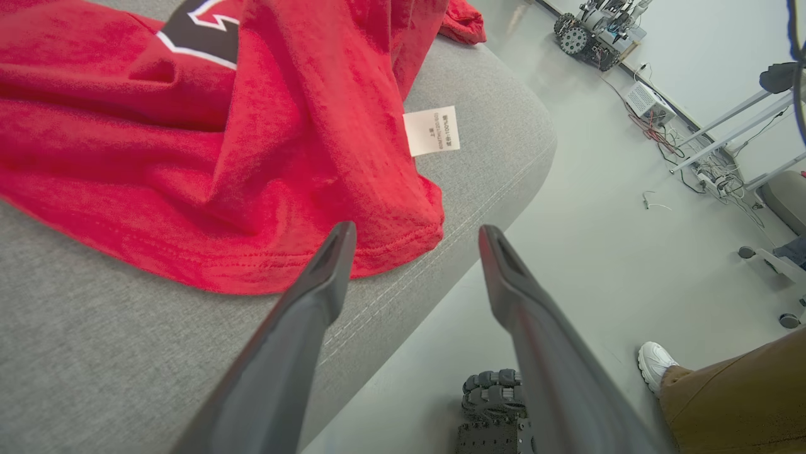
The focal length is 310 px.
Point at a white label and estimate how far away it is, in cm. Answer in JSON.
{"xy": [432, 131], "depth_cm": 18.1}
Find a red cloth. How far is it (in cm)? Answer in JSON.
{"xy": [197, 164], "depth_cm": 13.6}
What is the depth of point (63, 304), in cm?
9.8
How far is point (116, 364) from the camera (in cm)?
10.1
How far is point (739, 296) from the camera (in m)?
1.12
